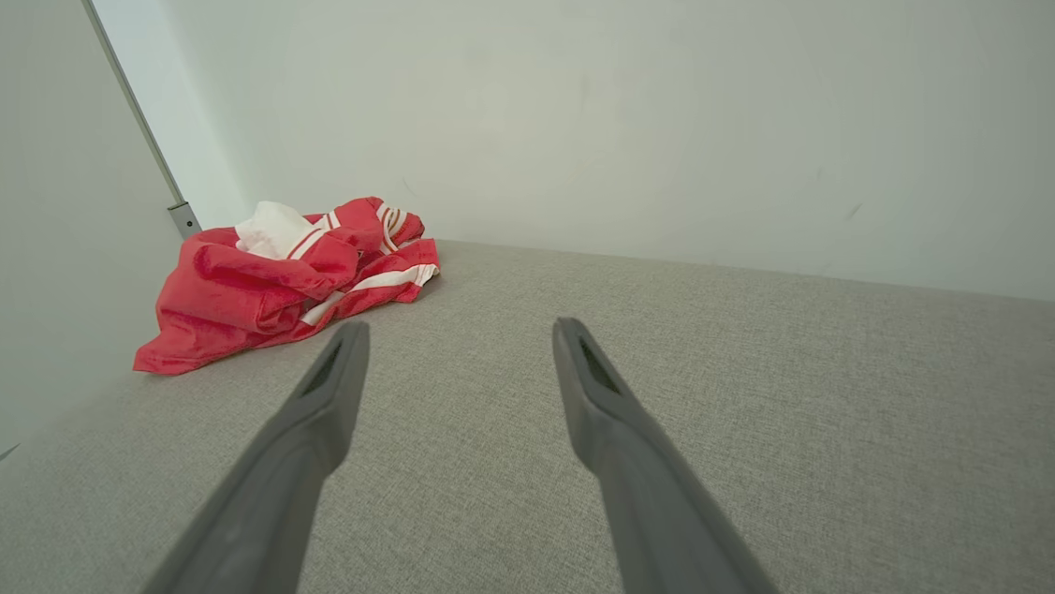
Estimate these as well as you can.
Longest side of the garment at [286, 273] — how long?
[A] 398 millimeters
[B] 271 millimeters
B
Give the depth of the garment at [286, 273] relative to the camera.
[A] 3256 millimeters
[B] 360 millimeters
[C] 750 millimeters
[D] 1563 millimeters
B
